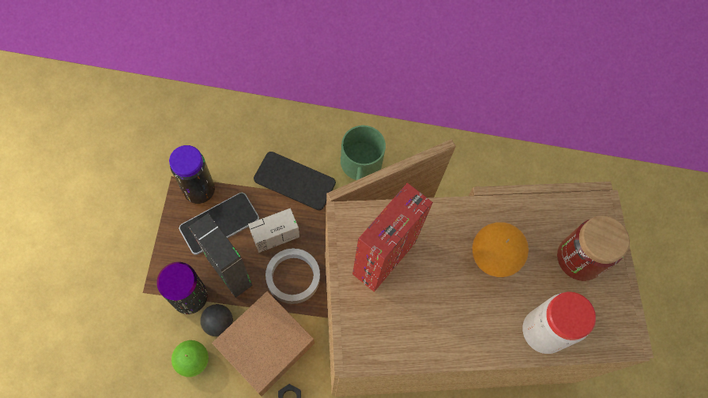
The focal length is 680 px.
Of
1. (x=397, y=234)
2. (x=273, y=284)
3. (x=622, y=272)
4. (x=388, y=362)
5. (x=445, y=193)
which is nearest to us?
(x=397, y=234)

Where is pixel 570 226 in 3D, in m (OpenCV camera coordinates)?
(0.322, 0.041, 1.005)

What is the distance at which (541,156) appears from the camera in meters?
1.368

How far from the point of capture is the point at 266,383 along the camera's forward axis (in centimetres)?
113.3

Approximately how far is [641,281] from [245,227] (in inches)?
29.86

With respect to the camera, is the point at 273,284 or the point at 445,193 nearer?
the point at 273,284

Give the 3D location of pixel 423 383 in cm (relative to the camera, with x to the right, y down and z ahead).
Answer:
(10.7, 28.7, 104.9)

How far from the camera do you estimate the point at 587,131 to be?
8.034 feet

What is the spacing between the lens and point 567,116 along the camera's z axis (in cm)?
246.8

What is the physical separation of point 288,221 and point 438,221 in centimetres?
33.8

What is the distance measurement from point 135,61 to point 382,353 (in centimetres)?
189.8

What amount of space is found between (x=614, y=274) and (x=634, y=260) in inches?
14.01

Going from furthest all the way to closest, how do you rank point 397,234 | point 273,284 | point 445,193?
point 445,193
point 273,284
point 397,234

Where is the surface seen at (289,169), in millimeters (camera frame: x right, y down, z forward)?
(-126, -58, 1324)

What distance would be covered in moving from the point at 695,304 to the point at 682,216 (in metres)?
0.175

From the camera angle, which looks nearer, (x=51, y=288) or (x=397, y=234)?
(x=397, y=234)

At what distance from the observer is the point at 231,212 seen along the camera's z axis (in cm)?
128.7

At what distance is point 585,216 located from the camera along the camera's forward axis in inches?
39.81

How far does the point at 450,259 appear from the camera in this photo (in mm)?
978

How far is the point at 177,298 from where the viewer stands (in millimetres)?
1110

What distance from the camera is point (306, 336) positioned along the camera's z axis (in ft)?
3.817

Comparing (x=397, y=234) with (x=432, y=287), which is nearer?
(x=397, y=234)

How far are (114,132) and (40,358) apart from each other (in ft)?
1.473
